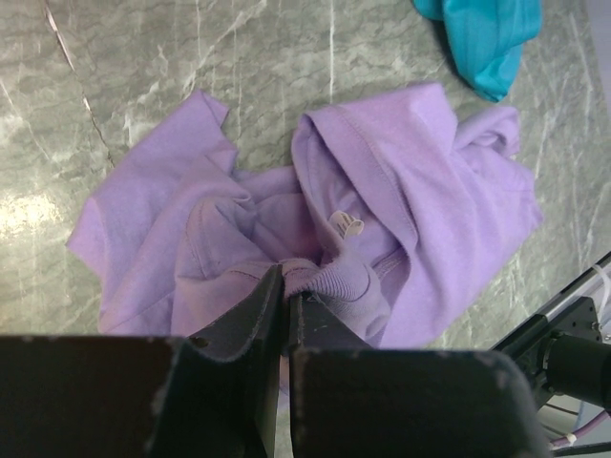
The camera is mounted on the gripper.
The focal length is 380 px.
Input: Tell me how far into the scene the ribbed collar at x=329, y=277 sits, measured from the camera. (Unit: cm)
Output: That's 13.3 centimeters.
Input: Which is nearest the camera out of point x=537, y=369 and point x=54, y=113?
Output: Going with point x=54, y=113.
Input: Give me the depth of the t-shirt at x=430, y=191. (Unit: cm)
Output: Somewhere near 24.8 centimeters.
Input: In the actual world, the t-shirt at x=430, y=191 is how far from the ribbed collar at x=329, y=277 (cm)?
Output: Best guess: 14.4 centimeters.
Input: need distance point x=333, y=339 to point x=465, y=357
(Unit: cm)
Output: roughly 4.9 centimeters
